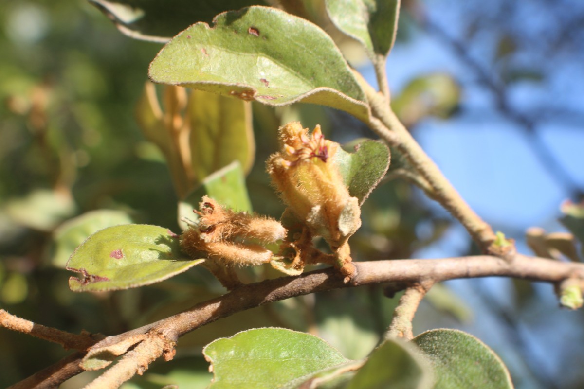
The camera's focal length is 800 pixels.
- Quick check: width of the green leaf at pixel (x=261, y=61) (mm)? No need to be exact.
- Approximately 13 mm.
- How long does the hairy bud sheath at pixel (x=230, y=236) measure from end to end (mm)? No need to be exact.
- It's 13 mm long.
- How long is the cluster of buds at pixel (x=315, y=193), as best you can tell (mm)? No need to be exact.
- Roughly 23 mm at its longest.
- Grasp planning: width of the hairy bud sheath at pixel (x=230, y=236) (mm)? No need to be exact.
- 7 mm, roughly.
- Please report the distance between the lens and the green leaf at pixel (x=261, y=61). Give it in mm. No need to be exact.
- I'd estimate 114 mm.
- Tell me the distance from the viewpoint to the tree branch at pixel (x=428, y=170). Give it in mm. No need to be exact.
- Estimated at 129 mm.
